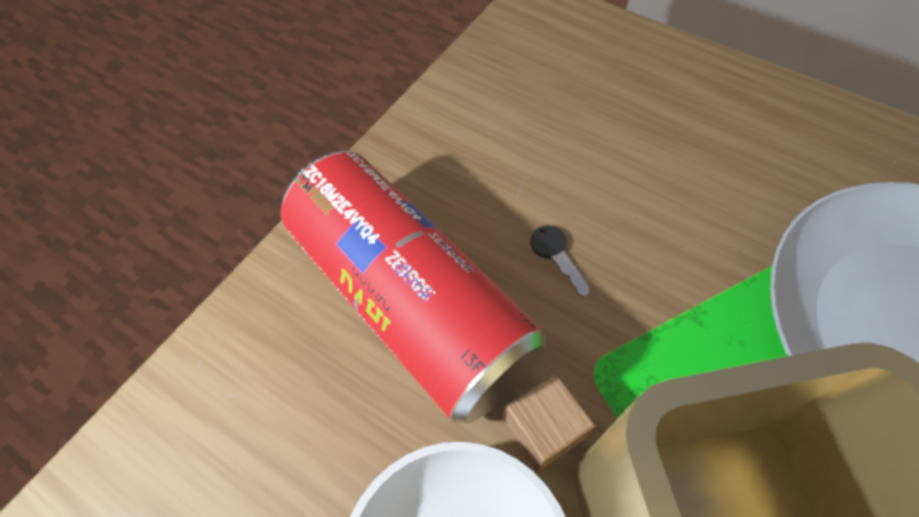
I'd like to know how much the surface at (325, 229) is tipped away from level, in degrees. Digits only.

40

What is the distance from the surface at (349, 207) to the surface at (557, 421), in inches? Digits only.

5

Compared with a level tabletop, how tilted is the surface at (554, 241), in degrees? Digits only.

0

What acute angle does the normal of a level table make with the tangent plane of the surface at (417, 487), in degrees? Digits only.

43

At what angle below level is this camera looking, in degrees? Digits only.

60

